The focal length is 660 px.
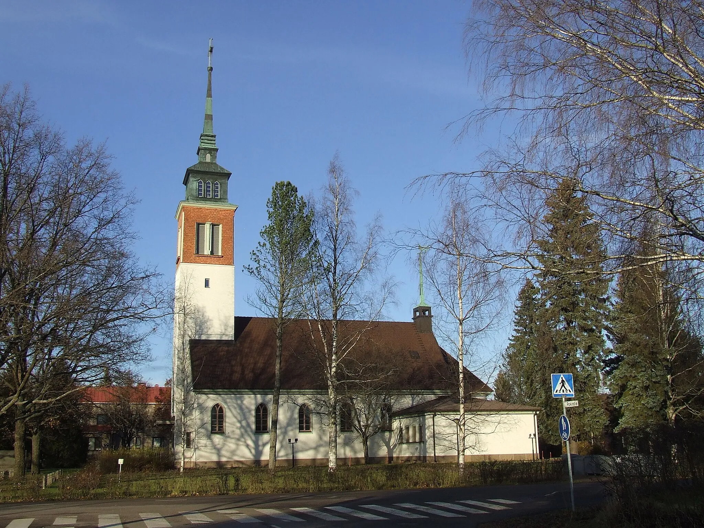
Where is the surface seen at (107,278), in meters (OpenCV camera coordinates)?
(-7.64, 0.46, 20.48)

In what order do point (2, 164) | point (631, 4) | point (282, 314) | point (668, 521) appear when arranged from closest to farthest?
point (631, 4) → point (668, 521) → point (2, 164) → point (282, 314)

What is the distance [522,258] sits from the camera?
28.1 feet

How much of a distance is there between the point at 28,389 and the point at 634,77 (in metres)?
21.7

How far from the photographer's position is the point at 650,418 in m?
36.9

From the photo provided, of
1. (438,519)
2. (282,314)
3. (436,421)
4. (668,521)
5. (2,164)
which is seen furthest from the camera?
(436,421)

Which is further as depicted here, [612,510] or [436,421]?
[436,421]

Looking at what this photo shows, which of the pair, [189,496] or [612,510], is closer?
[612,510]

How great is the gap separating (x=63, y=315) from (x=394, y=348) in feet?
106

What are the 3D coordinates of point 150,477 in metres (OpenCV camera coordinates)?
(-9.17, 9.71, 29.83)

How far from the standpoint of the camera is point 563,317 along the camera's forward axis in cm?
1576

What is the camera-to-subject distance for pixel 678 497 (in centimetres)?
1100

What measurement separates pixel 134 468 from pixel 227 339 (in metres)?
11.4

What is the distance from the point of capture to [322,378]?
41.3 meters

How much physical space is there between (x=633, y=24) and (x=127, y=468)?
119 feet

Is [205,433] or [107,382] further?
[205,433]

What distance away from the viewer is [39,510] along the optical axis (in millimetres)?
18406

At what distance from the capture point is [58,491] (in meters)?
23.1

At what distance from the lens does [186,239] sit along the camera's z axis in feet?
154

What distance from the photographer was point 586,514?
13336 mm

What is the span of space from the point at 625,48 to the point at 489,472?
21262mm

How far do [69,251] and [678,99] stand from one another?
1667 centimetres

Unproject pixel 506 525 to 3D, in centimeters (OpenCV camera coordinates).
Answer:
(322, 547, 1372)
